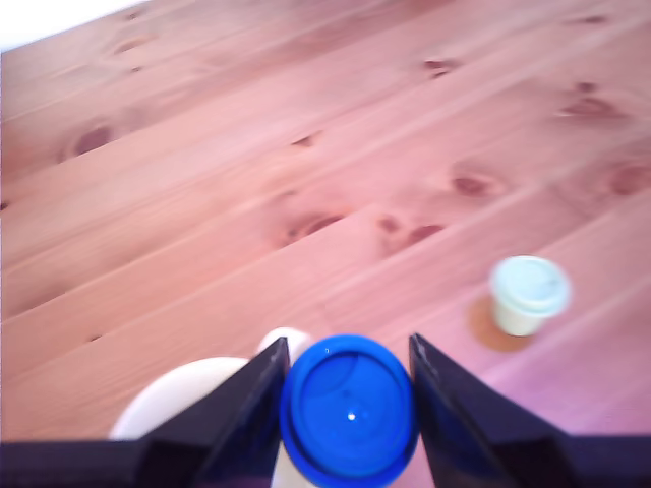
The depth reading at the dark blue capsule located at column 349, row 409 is 110 millimeters.
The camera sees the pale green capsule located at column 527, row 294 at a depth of 236 millimeters.
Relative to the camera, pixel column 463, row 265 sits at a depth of 298 millimeters.
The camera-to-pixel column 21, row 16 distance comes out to 505 millimeters.
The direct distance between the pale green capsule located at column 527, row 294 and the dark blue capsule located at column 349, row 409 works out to 160 millimeters.
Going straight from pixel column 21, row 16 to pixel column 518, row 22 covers 527 millimeters.
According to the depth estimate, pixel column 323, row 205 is 340 millimeters from the camera.
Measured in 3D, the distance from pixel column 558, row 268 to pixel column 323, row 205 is 163 millimeters.
